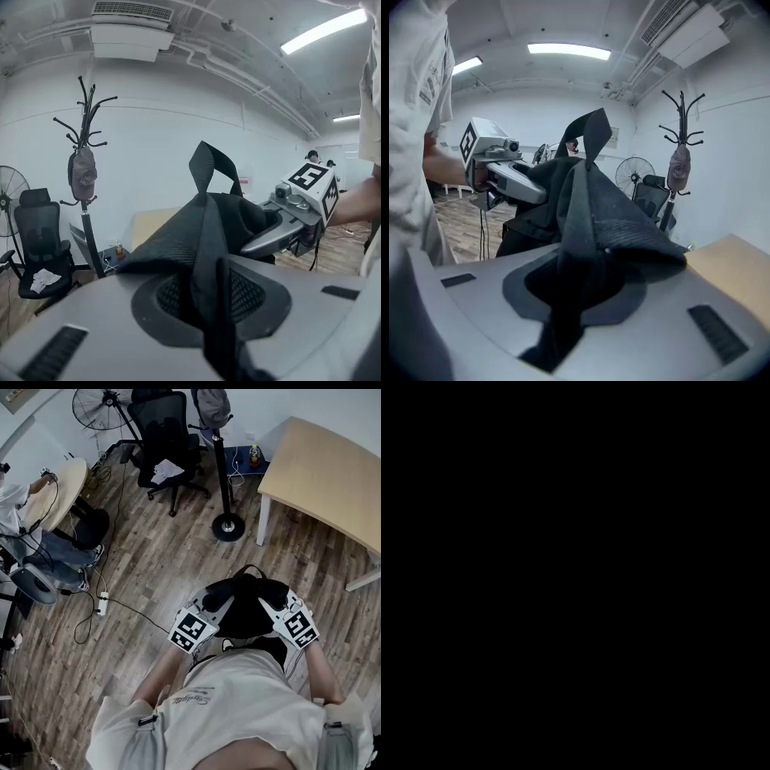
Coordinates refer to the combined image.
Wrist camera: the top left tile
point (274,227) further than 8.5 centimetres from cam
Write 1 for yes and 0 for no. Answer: 1
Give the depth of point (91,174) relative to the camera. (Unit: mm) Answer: I'd estimate 548 millimetres.
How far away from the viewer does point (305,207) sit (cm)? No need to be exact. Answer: The depth is 15 centimetres.
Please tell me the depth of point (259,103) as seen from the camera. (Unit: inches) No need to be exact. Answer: 88 inches or so.
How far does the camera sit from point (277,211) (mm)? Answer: 185 millimetres or so.
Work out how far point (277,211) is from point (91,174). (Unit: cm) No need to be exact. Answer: I get 75 centimetres.
